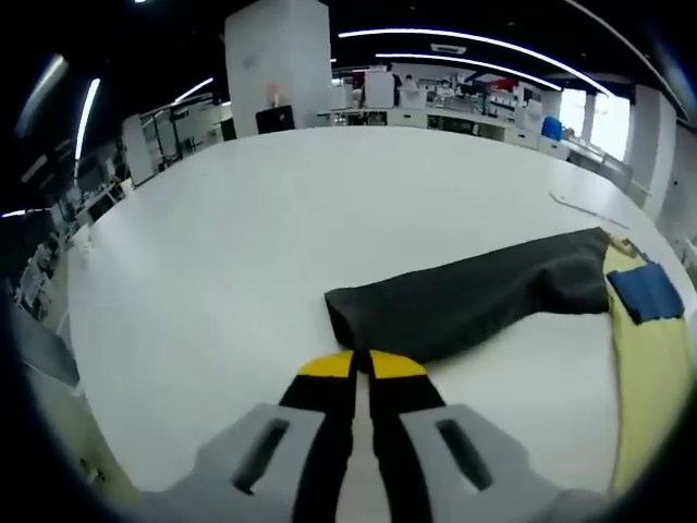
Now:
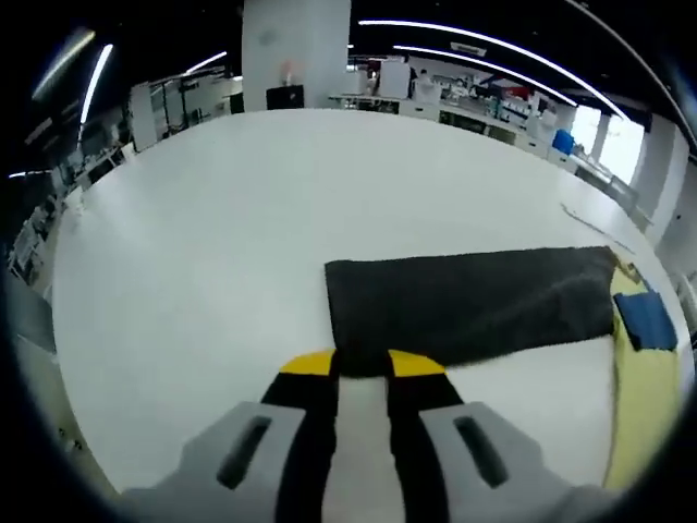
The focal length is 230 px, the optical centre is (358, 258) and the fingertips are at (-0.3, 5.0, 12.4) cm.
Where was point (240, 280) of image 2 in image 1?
[246, 304]
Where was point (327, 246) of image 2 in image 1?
[323, 265]
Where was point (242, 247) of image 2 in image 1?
[245, 274]
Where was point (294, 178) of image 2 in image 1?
[289, 202]
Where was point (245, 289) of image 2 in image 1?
[251, 311]
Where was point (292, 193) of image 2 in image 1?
[288, 218]
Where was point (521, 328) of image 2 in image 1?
[512, 318]
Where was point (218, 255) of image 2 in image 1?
[223, 282]
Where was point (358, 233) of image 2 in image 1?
[352, 250]
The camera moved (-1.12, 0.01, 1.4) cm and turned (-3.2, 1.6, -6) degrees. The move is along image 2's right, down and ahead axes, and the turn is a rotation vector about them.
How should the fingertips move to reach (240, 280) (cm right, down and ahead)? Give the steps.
In image 1: (246, 304)
Lens distortion: small
Without the rotation = (246, 304) rotated by (3.2, -1.6, 6) degrees = (235, 279)
Disparity in x = 235 - 240 = -5 px, too small to triangulate
Depth by eye ≈ 16.2 cm
Right of the camera ≈ -9.2 cm
Down from the camera ≈ 1.8 cm
Offset = (right, down, depth) - fingertips = (-9.2, 1.8, 16.2) - (-0.3, 5.0, 12.4) = (-8.9, -3.2, 3.8) cm
Between the fingers? no
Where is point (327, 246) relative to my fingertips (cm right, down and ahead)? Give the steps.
In image 1: (323, 265)
Lens distortion: small
Without the rotation = (323, 265) rotated by (3.2, -1.6, 6) degrees = (317, 248)
Disparity in x = 317 - 327 = -10 px
Pixels from centre = 317 - 358 = -41 px
Depth = (focal length * move right - pixels from centre * move ahead) / disparity = (230 * (-1.12) - (-41) * 1.4) / (-10) = (-257.6 - (-57.4)) / (-10) = -200.2 / (-10) = 20.0 cm
Right of the camera = (x - centre x) * depth / focal length = (327 - 358) * 20.0 / 230 = -2.7 cm
Down from the camera = (y - centre y) * depth / focal length = (246 - 258) * 20.0 / 230 = -1.0 cm
Offset = (right, down, depth) - fingertips = (-2.7, -1.0, 20.0) - (-0.3, 5.0, 12.4) = (-2.4, -6.0, 7.6) cm
Between the fingers? no
